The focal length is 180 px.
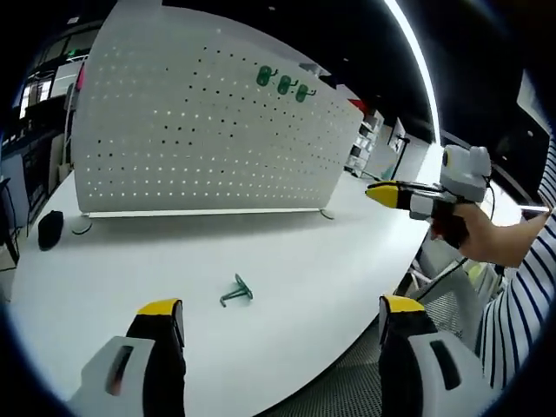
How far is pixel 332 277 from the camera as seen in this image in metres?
0.340

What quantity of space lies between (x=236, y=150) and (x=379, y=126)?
4.919 m

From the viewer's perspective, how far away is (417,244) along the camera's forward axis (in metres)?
0.699

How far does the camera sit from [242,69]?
25.6cm

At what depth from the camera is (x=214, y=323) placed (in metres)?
0.188

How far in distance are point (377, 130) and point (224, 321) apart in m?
5.046

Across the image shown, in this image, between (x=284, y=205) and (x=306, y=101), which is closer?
(x=306, y=101)

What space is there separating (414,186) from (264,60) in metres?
0.345

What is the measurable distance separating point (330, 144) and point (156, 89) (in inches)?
17.72

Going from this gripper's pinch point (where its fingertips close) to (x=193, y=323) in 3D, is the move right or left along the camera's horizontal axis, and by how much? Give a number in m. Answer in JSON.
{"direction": "left", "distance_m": 0.102}

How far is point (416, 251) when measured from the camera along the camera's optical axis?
0.619 meters

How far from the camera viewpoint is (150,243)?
0.835 feet

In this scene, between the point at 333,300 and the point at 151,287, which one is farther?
the point at 333,300

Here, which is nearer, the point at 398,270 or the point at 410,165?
the point at 398,270

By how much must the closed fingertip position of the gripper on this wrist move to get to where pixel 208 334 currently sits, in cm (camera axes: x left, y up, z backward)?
(8.2, -9.1, -4.8)

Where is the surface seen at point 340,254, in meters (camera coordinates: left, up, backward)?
(-0.147, -0.099, -0.423)

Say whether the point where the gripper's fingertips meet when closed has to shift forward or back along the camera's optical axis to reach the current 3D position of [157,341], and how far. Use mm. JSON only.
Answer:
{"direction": "back", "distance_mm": 71}

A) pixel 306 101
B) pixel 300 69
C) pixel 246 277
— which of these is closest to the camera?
pixel 246 277

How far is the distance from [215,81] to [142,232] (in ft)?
0.982

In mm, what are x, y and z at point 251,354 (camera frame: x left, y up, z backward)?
(33, -163, -168)

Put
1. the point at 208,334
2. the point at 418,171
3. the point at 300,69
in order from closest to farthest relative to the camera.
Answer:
the point at 208,334 < the point at 300,69 < the point at 418,171

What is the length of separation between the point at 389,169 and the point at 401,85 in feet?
7.250

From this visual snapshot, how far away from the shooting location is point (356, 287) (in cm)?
33.2

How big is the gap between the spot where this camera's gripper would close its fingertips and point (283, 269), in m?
0.203

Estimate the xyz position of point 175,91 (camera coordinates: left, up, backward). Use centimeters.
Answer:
(17.2, 20.4, -21.9)

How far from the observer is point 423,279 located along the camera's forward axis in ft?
2.496

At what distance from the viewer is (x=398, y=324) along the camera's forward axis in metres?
0.064
